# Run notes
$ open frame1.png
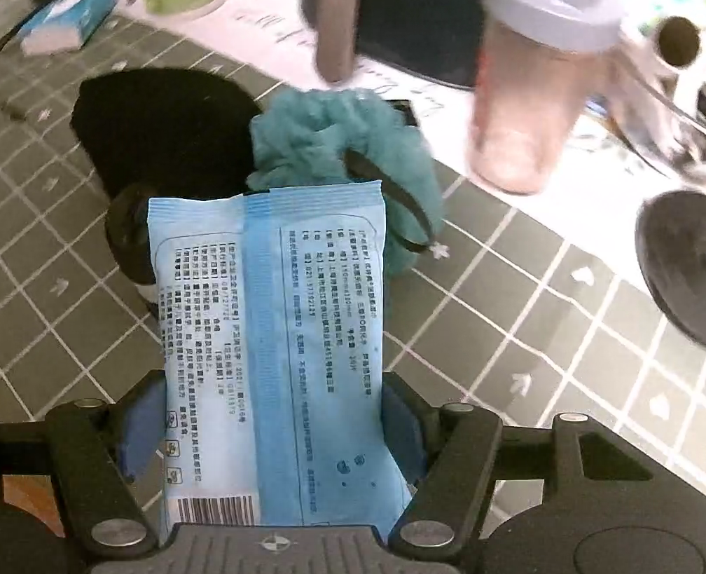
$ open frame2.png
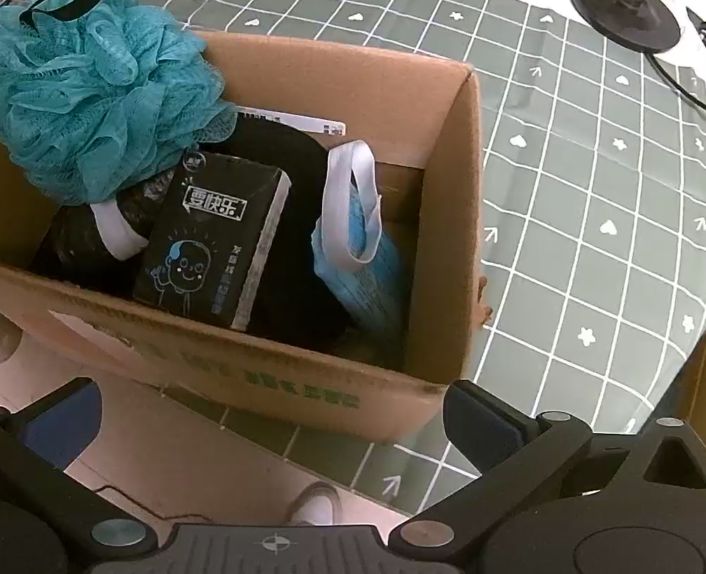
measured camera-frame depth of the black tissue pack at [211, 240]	207 mm
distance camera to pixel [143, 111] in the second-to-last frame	279 mm
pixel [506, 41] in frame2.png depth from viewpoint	464 mm
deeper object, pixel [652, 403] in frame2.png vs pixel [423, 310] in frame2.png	pixel [652, 403] in frame2.png
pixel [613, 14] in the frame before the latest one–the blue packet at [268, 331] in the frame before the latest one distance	240 mm
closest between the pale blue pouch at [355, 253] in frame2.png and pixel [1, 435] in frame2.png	pixel [1, 435] in frame2.png
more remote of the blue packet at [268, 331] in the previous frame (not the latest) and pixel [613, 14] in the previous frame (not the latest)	pixel [613, 14] in the previous frame (not the latest)
